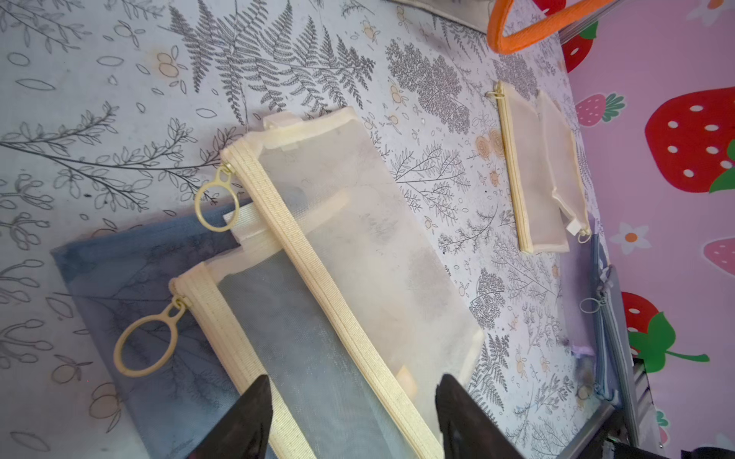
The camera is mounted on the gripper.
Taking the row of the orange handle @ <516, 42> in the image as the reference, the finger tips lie below it.
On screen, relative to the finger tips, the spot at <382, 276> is higher.
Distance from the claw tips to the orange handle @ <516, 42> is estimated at 31 cm.
